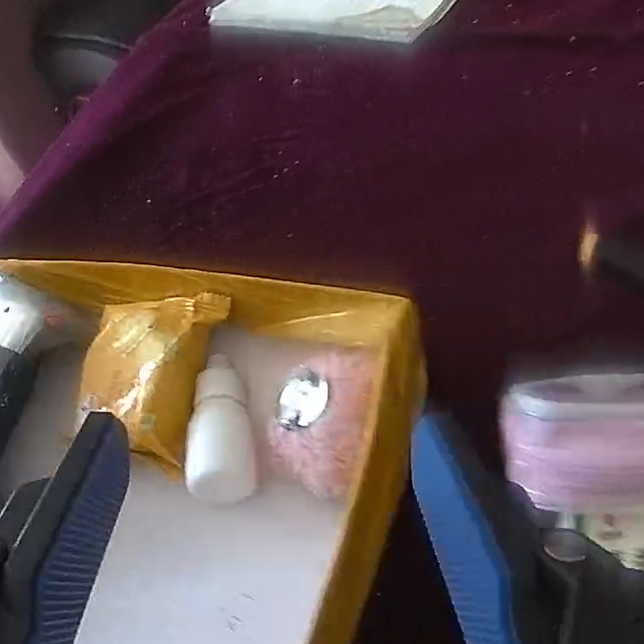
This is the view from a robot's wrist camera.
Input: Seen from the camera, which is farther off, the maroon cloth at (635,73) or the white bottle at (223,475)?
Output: The maroon cloth
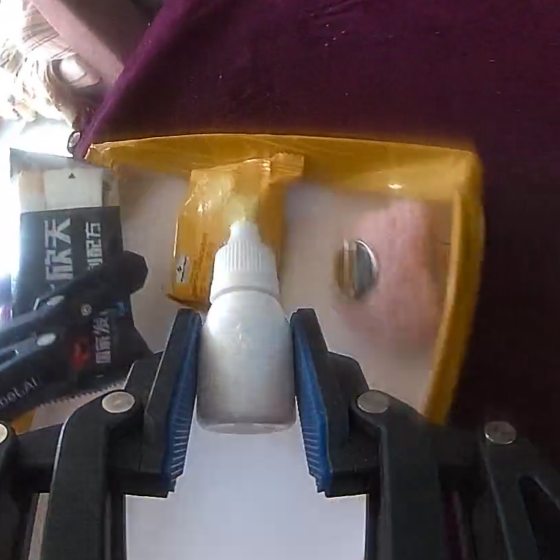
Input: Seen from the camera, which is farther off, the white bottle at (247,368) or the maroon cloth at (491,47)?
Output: The maroon cloth
